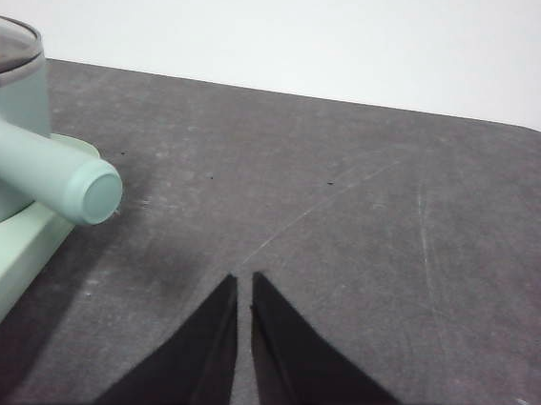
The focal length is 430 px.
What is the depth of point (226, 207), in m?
0.400
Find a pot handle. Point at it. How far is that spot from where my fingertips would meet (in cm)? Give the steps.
Where the fingertips would meet: pixel (246, 288), depth: about 12.3 cm
Pot handle: pixel (73, 182), depth: about 18.7 cm
Forward = object depth - fingertip depth = 18.7 - 12.3 = 6.4 cm
Right of the fingertips: about -7.4 cm
Down from the fingertips: about -3.1 cm
Straight-line distance = sqrt(forward^2 + right^2 + down^2) = sqrt(6.4^2 + (-7.4)^2 + (-3.1)^2) = 10.3 cm
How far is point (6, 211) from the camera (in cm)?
25.4
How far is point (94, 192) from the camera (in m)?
0.192
